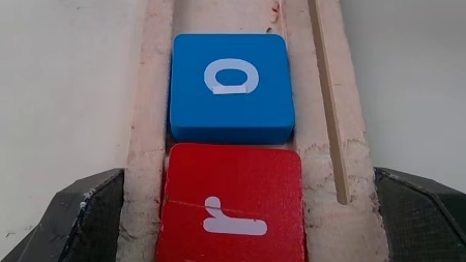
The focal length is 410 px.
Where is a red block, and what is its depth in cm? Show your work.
Pixel: (231, 230)
Edges: (162, 210), (303, 220)
Apparent size = √((303 - 162)² + (220 - 210)²) = 141 px
Actual size ≈ 3.0 cm
Depth = focal length · actual size / apparent size = 410 · 3.0 / 141 = 8.7 cm
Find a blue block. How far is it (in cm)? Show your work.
Pixel: (231, 92)
Edges: (171, 89), (291, 89)
Apparent size = 291 - 171 = 120 px
Actual size ≈ 3.1 cm
Depth = focal length · actual size / apparent size = 410 · 3.1 / 120 = 10.6 cm
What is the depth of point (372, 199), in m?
0.096
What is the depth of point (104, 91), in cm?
11.5
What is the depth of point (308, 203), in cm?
9.5
